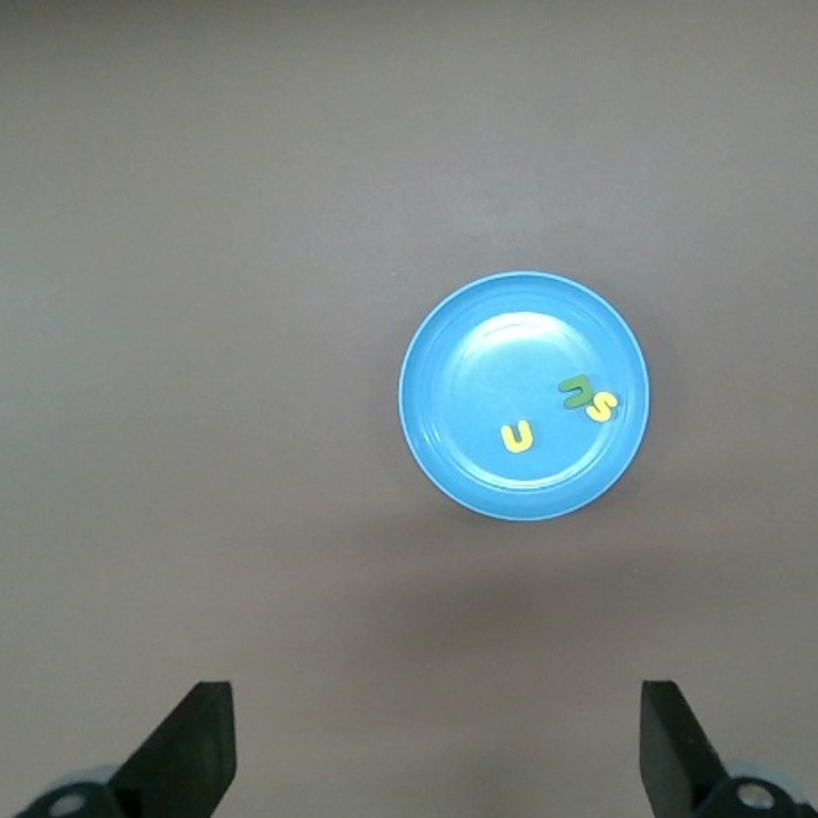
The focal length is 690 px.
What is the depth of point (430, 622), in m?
0.597
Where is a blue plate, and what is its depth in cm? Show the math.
Position in the image: (480, 375)
Endpoints: (398, 396), (649, 396)
Span in the image = 649 - 398 = 251 px
True span ≈ 19.8 cm
Distance from the camera = focal length · true span / span in the image = 690 · 19.8 / 251 = 54.4 cm
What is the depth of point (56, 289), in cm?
57.4
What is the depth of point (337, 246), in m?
0.560
